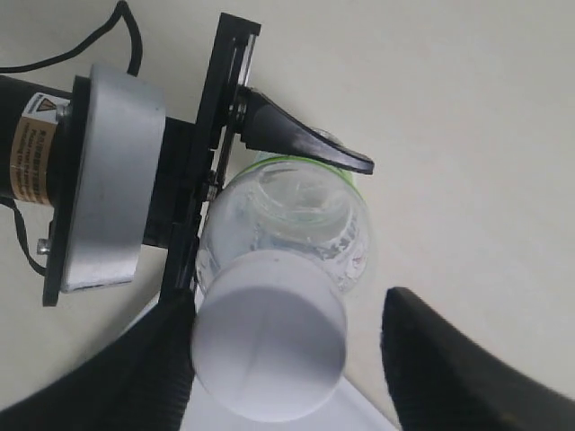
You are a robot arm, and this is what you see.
**Question:** Is the silver housing at column 103, row 180 in the direction the gripper goes when it moves left in the camera image?
**Answer:** Yes.

**Question:** Is pulling the silver housing at column 103, row 180 to the right in the photo a way to move it away from the small ribbed white plastic cap at column 270, row 345?
**Answer:** No.

